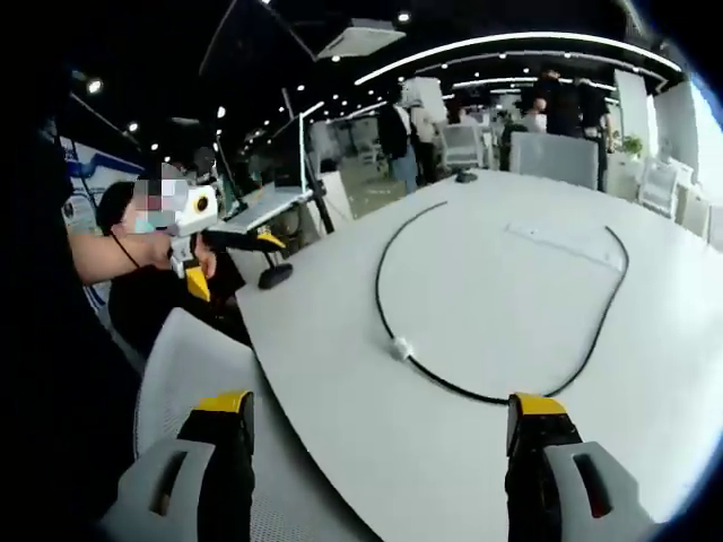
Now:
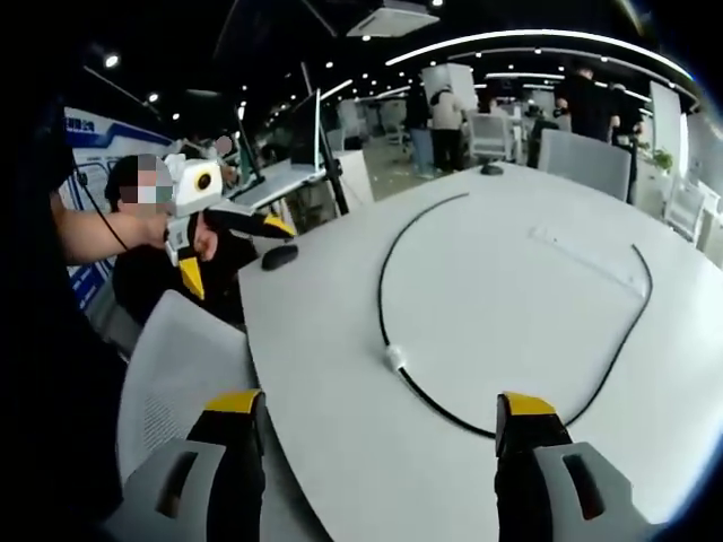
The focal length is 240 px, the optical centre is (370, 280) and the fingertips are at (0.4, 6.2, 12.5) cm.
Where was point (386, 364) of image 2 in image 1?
[394, 355]
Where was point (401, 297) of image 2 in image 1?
[398, 297]
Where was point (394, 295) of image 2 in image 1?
[391, 296]
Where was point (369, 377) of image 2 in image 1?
[378, 368]
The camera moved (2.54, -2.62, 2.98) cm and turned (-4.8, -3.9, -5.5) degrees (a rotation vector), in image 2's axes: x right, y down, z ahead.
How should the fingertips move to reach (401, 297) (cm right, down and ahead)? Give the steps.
Match in image 1: (398, 297)
Lens distortion: small
Corrected for the turn = (398, 297) rotated by (4.8, 3.9, 5.5) degrees = (414, 280)
Shift in y = 280 - 297 = -17 px
Pixels from centre = 280 - 280 = 0 px
Depth = (focal length × move down - pixels from centre × move ahead) / shift = (240 × (-2.62) - 0 × 2.98) / (-17) = (-628.8 - 0) / (-17) = -628.8 / (-17) = 37.0 cm
Right of the camera = (x - centre x) × depth / focal length = (401 - 370) × 37.0 / 240 = 4.8 cm
Down from the camera = (y - centre y) × depth / focal length = (297 - 280) × 37.0 / 240 = 2.6 cm
From the fingertips = (right, down, depth) - fingertips = (4.8, 2.6, 37.0) - (0.4, 6.2, 12.5) = (4.4, -3.6, 24.5) cm
Would closing now pinch that exact spot? no
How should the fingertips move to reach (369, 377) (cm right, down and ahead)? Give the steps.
Match in image 1: (378, 368)
Lens distortion: too large to triangulate
Estimated depth ≈ 27.5 cm
Right of the camera ≈ -0.1 cm
Down from the camera ≈ 11.8 cm
From the fingertips = (right, down, depth) - fingertips = (-0.1, 11.8, 27.5) - (0.4, 6.2, 12.5) = (-0.5, 5.6, 15.0) cm
Would closing now pinch that exact spot? no
